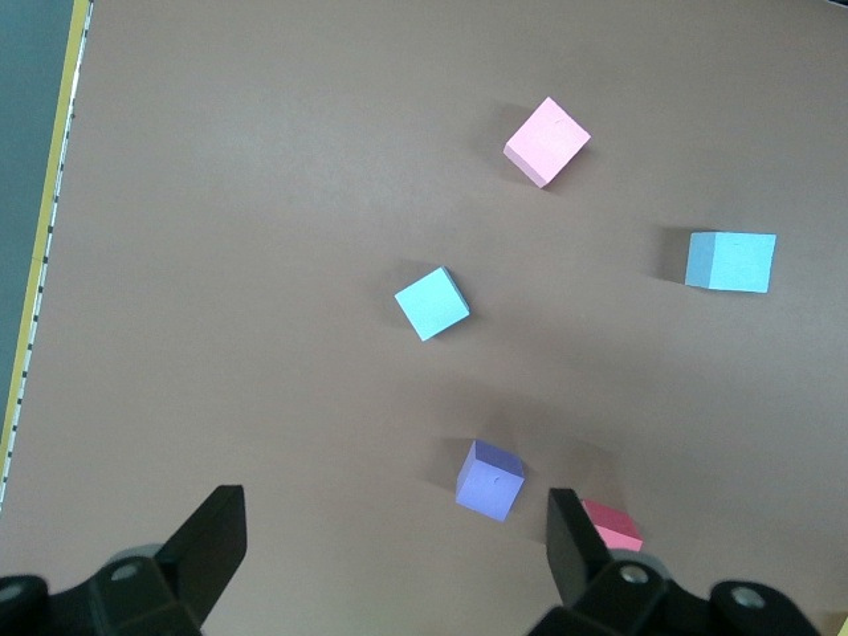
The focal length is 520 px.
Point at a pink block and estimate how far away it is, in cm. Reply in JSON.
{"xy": [549, 138], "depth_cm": 52.6}
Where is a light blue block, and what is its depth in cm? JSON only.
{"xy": [433, 305], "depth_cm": 56.0}
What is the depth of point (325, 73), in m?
0.590
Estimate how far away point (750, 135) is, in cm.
56.5
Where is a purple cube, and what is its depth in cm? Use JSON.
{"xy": [490, 480], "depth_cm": 58.7}
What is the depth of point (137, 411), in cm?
67.2
